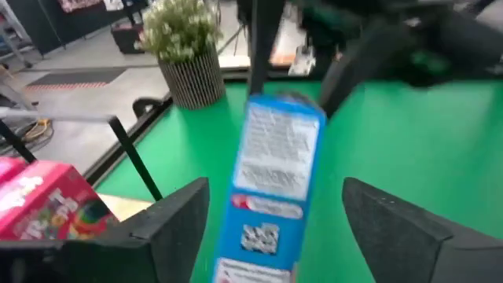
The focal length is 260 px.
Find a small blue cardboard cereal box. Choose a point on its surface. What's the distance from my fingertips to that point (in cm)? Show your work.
Where the fingertips would meet: at (277, 188), depth ≈ 11.0 cm
Small blue cardboard cereal box: at (271, 184), depth ≈ 12.8 cm
Forward = object depth - fingertip depth = 12.8 - 11.0 = 1.8 cm
Right of the fingertips ≈ -0.1 cm
Down from the fingertips ≈ 0.1 cm
Total distance = √(forward² + right² + down²) = √(1.8² + (-0.1)² + 0.1²) = 1.8 cm
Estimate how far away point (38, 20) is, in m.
4.18
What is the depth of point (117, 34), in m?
3.71
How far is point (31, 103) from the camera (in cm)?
272.3
